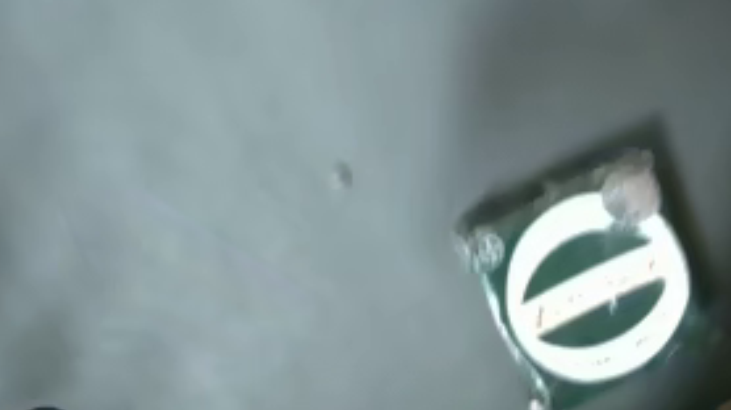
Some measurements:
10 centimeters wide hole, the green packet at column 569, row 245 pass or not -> Yep.
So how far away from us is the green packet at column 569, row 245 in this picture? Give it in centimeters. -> About 27.0 centimeters.
